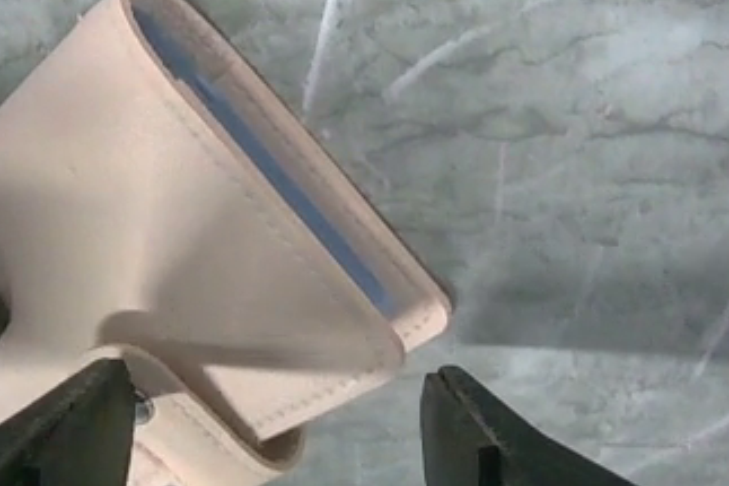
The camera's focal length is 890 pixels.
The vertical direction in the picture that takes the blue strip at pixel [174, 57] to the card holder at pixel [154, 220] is down.
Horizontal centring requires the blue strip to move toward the right.
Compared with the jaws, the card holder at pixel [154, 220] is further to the left in the image.
